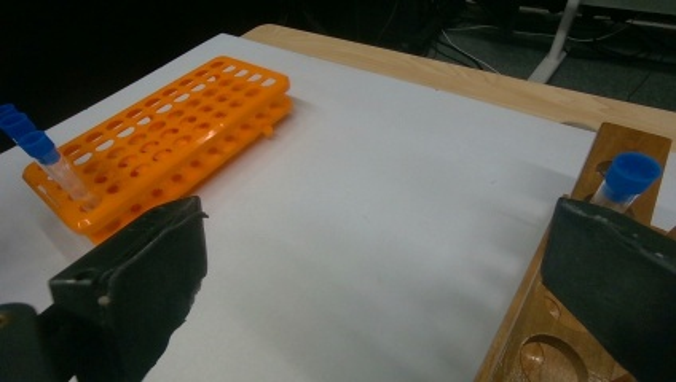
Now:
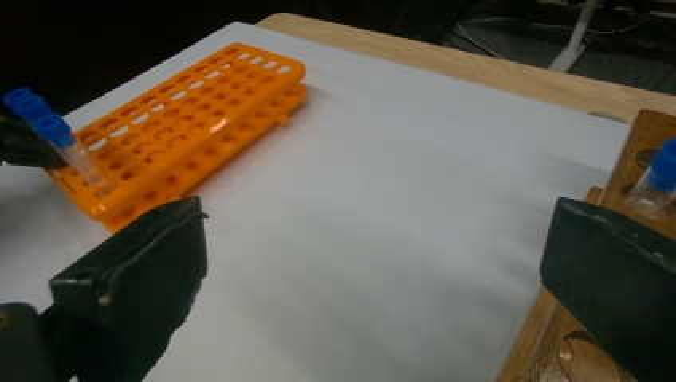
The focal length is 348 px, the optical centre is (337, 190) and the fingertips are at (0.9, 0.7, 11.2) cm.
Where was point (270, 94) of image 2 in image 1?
[255, 107]
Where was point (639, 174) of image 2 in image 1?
[597, 185]
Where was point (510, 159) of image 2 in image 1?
[488, 169]
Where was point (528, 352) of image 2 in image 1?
[497, 356]
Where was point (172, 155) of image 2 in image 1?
[159, 167]
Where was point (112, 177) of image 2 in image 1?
[97, 191]
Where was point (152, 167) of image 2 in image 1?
[138, 180]
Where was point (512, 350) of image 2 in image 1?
[488, 353]
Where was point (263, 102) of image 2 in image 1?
[249, 115]
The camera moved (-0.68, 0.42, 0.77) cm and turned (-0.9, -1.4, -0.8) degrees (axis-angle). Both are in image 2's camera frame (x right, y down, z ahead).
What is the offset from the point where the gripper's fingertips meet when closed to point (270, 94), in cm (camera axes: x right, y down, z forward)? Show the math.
In image 1: (255, 107)
Lens distortion: small
Corrected for the turn = (255, 107) rotated by (0.9, 1.4, 0.8) degrees = (265, 101)
Disparity in y = 101 − 94 = 7 px, too small to triangulate
Depth ≈ 34.5 cm
Right of the camera = (x − centre x) × depth ÷ focal length = (270 − 337) × 34.5 ÷ 348 = -6.6 cm
Down from the camera = (y − centre y) × depth ÷ focal length = (94 − 190) × 34.5 ÷ 348 = -9.5 cm
Offset = (right, down, depth) − fingertips = (-6.6, -9.5, 34.5) − (0.9, 0.7, 11.2) = (-7.5, -10.2, 23.3) cm
Between the fingers? no
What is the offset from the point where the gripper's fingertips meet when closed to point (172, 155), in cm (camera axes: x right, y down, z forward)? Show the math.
In image 1: (159, 167)
Lens distortion: small
Corrected for the turn = (159, 167) rotated by (0.9, 1.4, 0.8) degrees = (170, 159)
Disparity in y = 159 − 155 = 4 px, too small to triangulate
Depth ≈ 29.3 cm
Right of the camera = (x − centre x) × depth ÷ focal length = (172 − 337) × 29.3 ÷ 348 = -13.9 cm
Down from the camera = (y − centre y) × depth ÷ focal length = (155 − 190) × 29.3 ÷ 348 = -2.9 cm
Offset = (right, down, depth) − fingertips = (-13.9, -2.9, 29.3) − (0.9, 0.7, 11.2) = (-14.8, -3.6, 18.1) cm
Between the fingers? no
